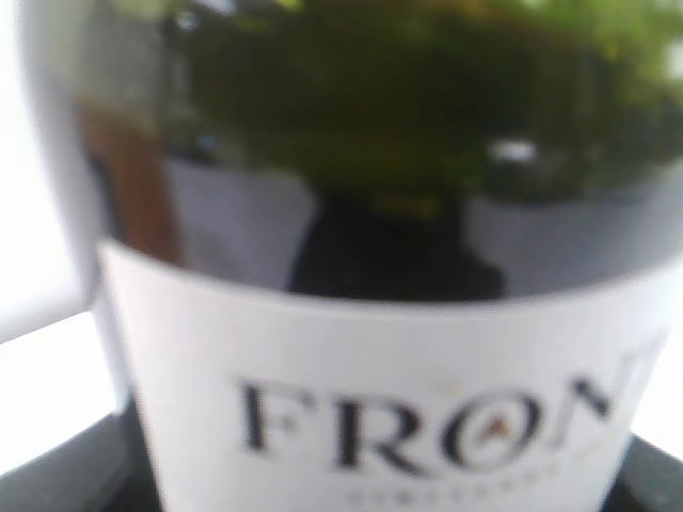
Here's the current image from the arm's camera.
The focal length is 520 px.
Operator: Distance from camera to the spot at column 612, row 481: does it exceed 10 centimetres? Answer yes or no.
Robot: No
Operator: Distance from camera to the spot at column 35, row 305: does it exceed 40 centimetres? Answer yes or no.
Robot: No
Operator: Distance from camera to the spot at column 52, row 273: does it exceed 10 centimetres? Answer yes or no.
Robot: Yes
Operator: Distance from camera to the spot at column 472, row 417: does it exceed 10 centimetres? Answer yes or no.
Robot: No
